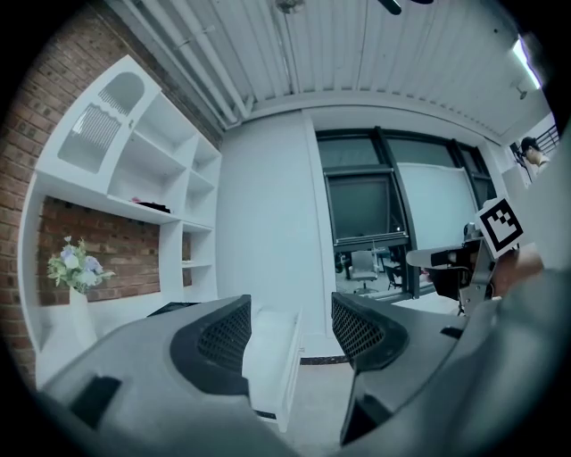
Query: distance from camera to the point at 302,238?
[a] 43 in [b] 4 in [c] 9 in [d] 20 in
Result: [a]
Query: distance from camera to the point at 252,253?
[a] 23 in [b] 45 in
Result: [b]
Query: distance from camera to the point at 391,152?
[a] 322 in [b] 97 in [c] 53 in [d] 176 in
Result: [c]
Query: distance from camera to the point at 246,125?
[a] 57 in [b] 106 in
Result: [a]
